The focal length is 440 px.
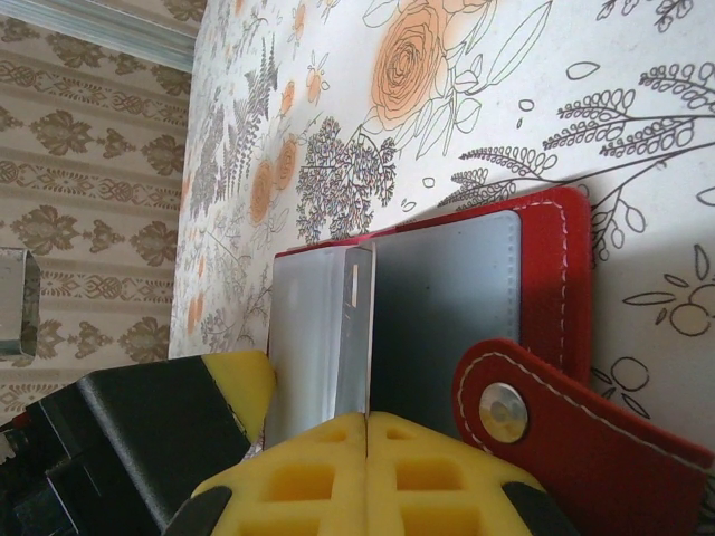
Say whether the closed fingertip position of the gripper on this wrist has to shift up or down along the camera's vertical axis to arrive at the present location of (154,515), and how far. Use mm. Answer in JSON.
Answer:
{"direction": "down", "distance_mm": 38}

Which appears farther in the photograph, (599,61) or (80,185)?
(80,185)

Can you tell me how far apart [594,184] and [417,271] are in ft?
0.150

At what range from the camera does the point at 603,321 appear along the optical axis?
0.076m

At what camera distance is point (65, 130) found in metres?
0.603

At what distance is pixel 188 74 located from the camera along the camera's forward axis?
2.338ft

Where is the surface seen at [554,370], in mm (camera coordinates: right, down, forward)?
(30, 16, 68)

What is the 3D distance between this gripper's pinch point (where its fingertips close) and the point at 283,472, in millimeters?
27

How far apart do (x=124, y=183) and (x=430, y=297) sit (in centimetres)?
64.7

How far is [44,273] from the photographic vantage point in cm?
55.6

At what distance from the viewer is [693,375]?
63 mm

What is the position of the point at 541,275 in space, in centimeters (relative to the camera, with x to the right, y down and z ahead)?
(3.4, 0.1, 8.1)

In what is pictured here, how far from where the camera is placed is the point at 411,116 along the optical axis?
0.439ft

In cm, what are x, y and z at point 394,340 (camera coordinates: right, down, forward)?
(0.9, 1.9, 11.7)

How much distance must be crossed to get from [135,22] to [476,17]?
2.286 ft

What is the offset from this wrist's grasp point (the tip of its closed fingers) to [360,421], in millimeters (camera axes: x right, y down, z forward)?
(-1, -6, -9)

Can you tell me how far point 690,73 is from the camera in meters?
0.068

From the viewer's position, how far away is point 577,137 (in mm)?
84

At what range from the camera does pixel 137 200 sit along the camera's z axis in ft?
2.075

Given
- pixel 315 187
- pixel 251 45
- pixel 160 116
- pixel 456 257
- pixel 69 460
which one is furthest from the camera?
pixel 160 116

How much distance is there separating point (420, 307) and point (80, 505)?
0.113m

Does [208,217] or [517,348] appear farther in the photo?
[208,217]

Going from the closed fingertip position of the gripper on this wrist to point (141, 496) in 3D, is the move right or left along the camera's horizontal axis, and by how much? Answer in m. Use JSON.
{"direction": "left", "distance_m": 0.068}

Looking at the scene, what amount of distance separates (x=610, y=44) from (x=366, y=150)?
0.290 ft

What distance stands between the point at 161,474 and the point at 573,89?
0.149 meters

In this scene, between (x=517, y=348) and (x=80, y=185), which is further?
(x=80, y=185)

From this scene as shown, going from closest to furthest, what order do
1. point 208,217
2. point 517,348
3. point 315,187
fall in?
point 517,348, point 315,187, point 208,217
